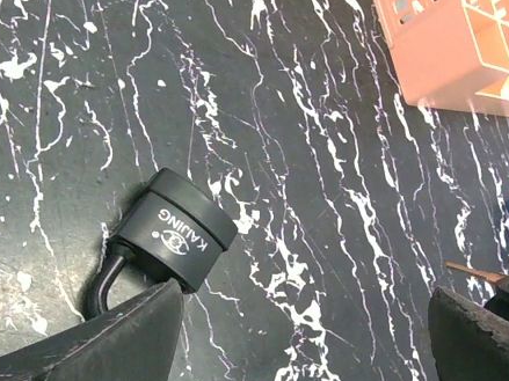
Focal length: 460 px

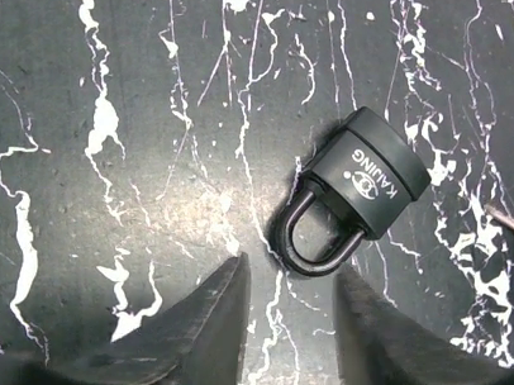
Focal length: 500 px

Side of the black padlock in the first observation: left.
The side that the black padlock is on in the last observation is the right.
